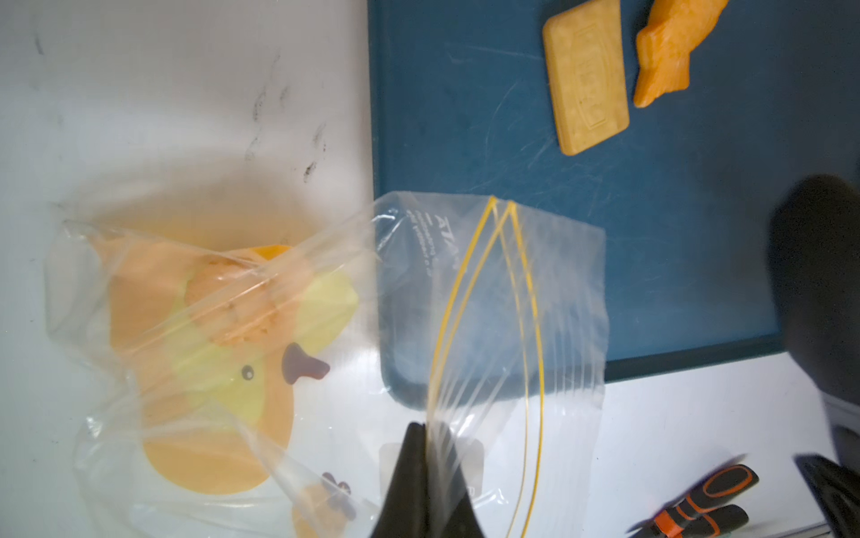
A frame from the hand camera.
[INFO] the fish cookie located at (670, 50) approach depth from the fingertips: 107 mm
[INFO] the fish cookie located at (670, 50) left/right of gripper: Right
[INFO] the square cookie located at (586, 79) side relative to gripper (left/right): Right
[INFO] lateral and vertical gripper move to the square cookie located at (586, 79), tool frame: 73 mm right / 98 mm up
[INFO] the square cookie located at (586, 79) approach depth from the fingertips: 99 mm
